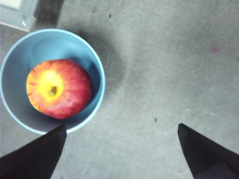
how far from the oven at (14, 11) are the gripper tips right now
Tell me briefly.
Roughly 22.5 cm.
